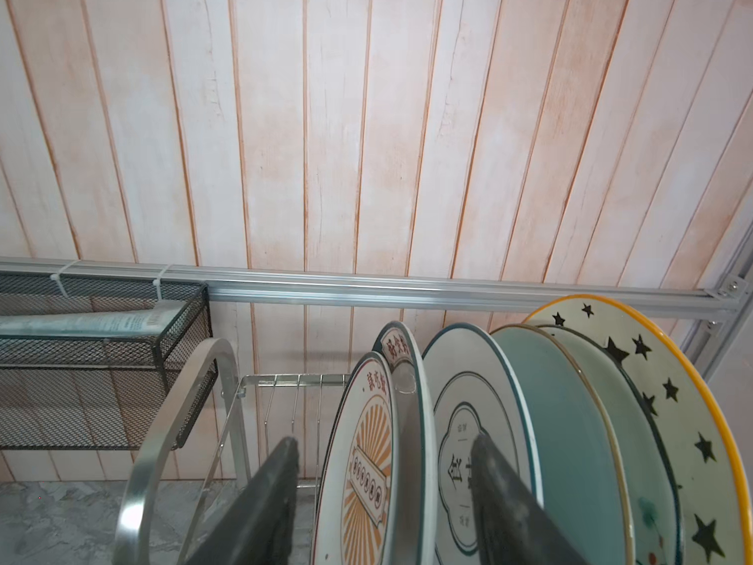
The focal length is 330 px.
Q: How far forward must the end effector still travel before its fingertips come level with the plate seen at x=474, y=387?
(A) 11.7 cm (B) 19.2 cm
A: A
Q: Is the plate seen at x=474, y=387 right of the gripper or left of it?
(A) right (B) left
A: A
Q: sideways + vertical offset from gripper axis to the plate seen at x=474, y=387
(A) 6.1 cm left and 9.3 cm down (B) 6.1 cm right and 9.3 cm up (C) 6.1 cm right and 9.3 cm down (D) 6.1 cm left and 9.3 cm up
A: C
